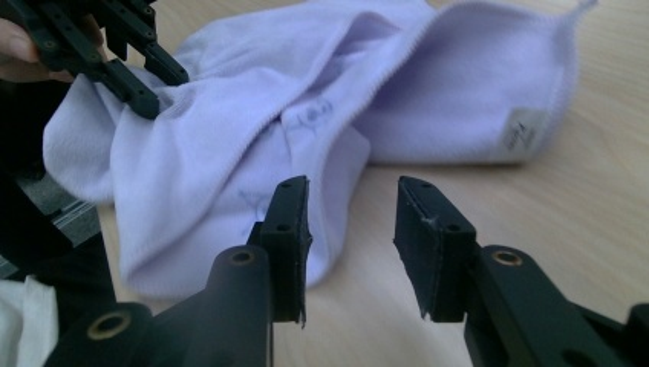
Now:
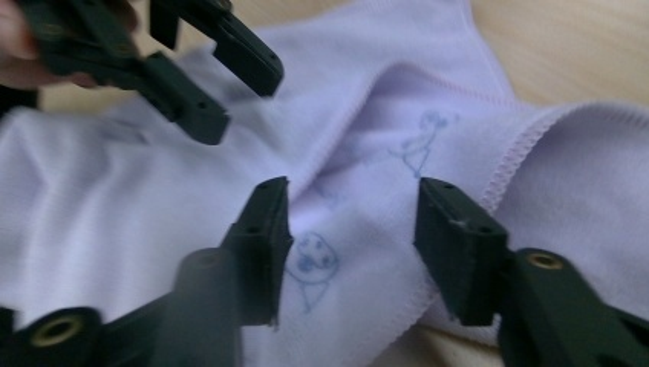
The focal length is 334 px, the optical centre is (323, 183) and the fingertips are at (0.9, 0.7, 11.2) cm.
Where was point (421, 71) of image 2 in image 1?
[384, 19]
